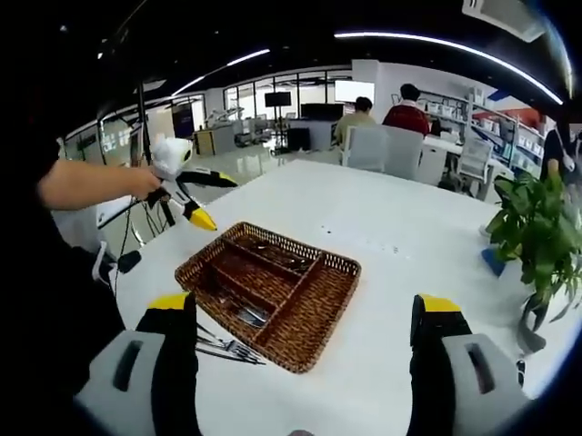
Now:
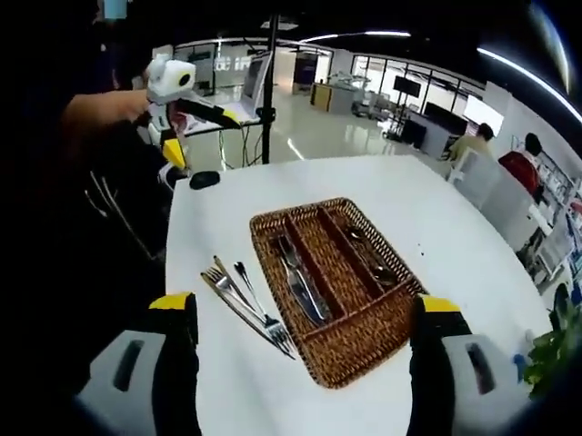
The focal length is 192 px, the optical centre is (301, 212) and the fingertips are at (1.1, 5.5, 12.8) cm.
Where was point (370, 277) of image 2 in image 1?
[286, 271]
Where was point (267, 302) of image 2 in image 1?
[217, 330]
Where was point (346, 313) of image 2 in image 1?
[278, 306]
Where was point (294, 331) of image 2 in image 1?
[247, 341]
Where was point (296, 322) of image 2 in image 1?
[247, 334]
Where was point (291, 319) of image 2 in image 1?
[242, 334]
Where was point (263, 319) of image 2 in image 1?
[221, 345]
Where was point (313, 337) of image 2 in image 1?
[266, 338]
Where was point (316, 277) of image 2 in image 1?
[245, 293]
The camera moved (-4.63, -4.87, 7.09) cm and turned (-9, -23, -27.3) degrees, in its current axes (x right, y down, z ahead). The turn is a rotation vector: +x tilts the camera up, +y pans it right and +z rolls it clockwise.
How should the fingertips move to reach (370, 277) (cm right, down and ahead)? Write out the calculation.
Same point in image 1: (286, 271)
Lens distortion: too large to triangulate
Depth by eye ≈ 33.0 cm
Right of the camera ≈ 13.0 cm
Down from the camera ≈ 12.3 cm
From the fingertips = (right, down, depth) − fingertips = (13.0, 12.3, 33.0) − (1.1, 5.5, 12.8) = (11.9, 6.8, 20.2) cm
Between the fingers? no
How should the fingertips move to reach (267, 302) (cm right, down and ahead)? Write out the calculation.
Same point in image 1: (217, 330)
Lens distortion: too large to triangulate
Depth by eye ≈ 31.1 cm
Right of the camera ≈ -6.1 cm
Down from the camera ≈ 16.0 cm
From the fingertips = (right, down, depth) − fingertips = (-6.1, 16.0, 31.1) − (1.1, 5.5, 12.8) = (-7.2, 10.5, 18.3) cm
Between the fingers? no
